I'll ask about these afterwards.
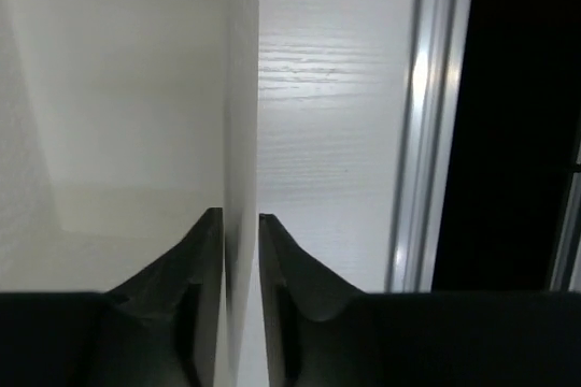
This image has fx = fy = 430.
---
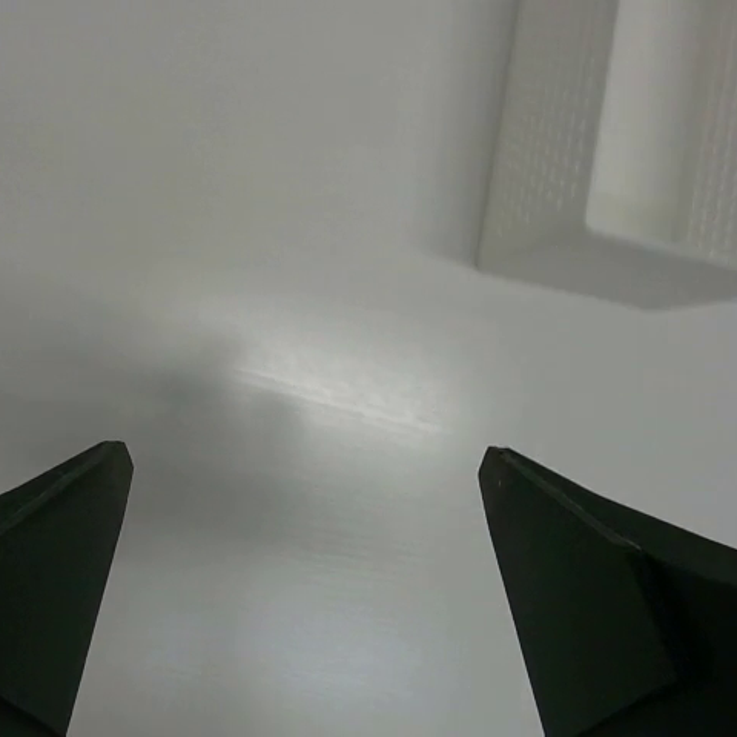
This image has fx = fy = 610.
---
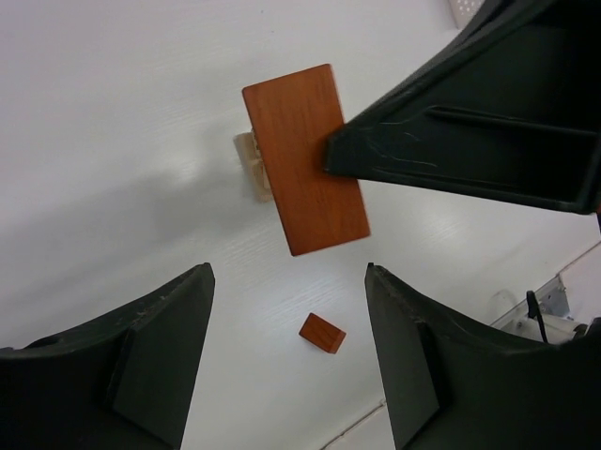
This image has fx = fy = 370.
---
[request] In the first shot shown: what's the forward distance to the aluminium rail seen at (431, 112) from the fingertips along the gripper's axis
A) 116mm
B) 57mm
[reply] A)
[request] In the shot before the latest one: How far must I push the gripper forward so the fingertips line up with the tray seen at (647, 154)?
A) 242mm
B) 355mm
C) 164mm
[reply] A)
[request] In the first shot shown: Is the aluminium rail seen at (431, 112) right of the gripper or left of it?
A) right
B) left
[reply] A)
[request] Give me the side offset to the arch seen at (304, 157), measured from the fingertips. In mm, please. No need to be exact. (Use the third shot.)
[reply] 7mm to the right.
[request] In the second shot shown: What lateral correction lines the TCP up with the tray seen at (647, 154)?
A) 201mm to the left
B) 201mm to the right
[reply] B)
